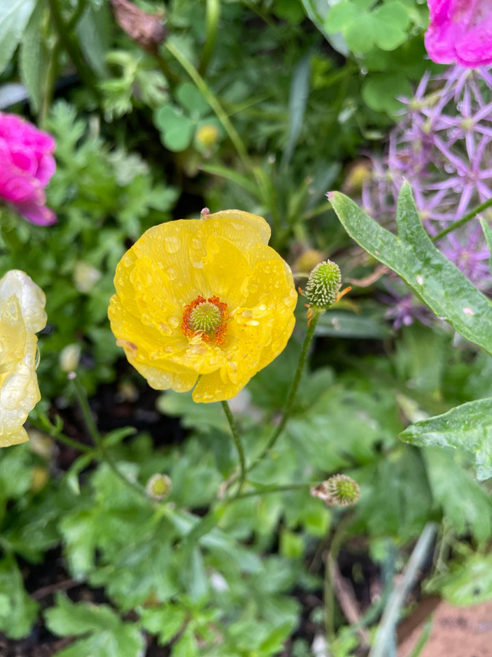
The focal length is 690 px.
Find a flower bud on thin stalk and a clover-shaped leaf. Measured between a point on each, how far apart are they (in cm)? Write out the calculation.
Flower bud on thin stalk: at (323, 288), depth ~ 18.4 cm
Clover-shaped leaf: at (174, 127), depth ~ 33.2 cm
Difference in the image plane ~ 10.1 cm
Depth difference = 33.2 - 18.4 = 14.8 cm
Distance = sqrt(difference in the image plane**2 + depth difference**2) = sqrt(10.1**2 + 14.8**2) = 17.9 cm
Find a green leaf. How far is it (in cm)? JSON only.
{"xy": [297, 105], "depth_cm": 33.9}
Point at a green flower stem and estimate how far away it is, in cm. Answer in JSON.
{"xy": [292, 391], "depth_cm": 20.6}
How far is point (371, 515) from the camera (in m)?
0.34
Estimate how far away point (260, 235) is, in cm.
19.4
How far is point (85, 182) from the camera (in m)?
0.33
